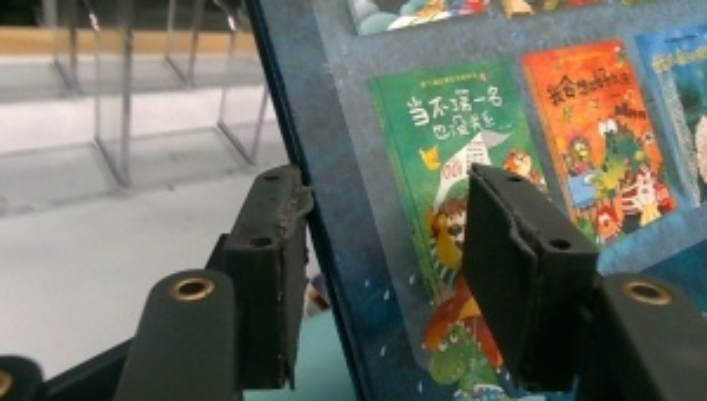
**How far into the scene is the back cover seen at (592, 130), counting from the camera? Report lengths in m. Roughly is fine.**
0.17 meters

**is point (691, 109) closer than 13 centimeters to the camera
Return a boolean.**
false

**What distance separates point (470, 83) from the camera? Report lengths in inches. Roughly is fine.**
6 inches

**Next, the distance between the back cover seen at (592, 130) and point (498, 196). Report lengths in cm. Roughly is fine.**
10 centimeters

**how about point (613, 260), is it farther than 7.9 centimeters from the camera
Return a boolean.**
true

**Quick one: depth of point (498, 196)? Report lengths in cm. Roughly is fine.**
9 centimeters

